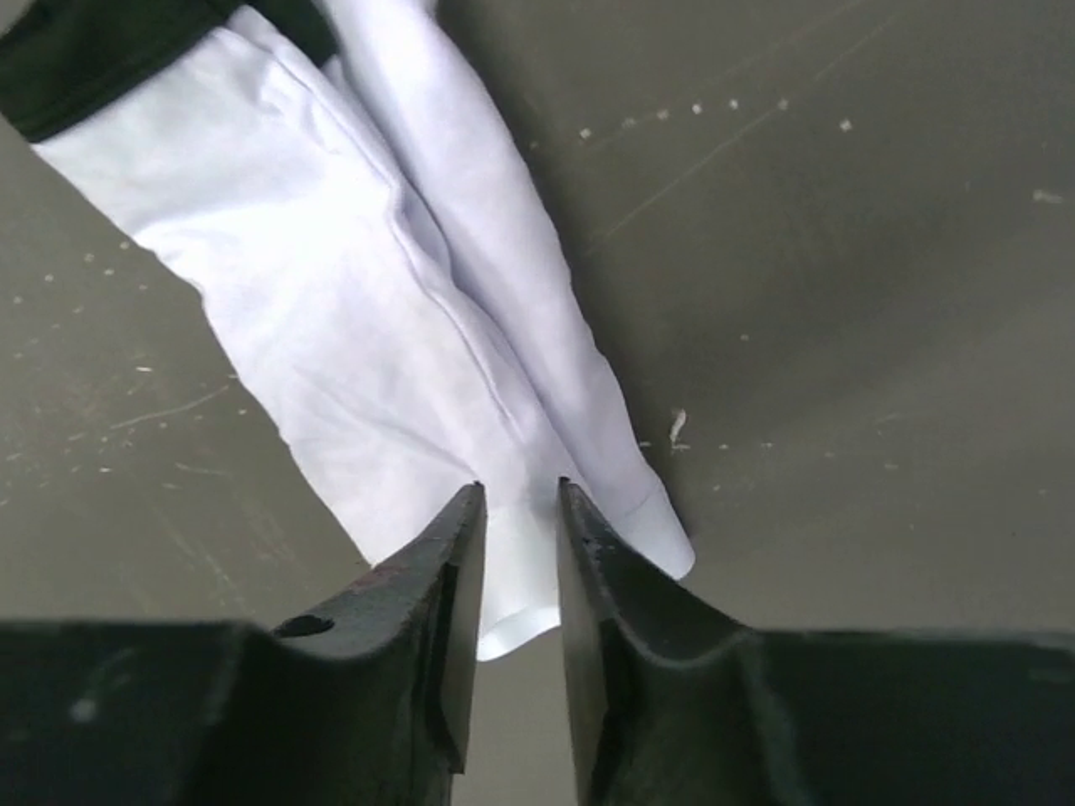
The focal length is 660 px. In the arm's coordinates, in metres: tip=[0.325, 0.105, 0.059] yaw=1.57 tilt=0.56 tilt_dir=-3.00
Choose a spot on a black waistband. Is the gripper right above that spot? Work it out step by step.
Black waistband: at (73, 54)
Spot straight below the gripper: (526, 476)
Gap right in the picture ≈ -0.094 m
Gap up in the picture ≈ 0.092 m
Picture right, in the arm's axes = (cos(yaw), sin(yaw)) = (cos(1.57), sin(1.57)) = (0.001, 1.000)
Picture up, in the arm's axes = (-sin(yaw), cos(yaw)) = (-1.000, 0.001)
Move = gap right × picture right + gap up × picture up = -0.094 × (0.001, 1.000) + 0.092 × (-1.000, 0.001) = (-0.092, -0.094) m
New position = tip + move = (0.325, 0.105) + (-0.092, -0.094) = (0.233, 0.011) m
Distance to move = √((-0.092)² + (-0.094)²) = 0.132 m
Lined up (within 0.02 m)? 0.132 ≥ 0.02, so no
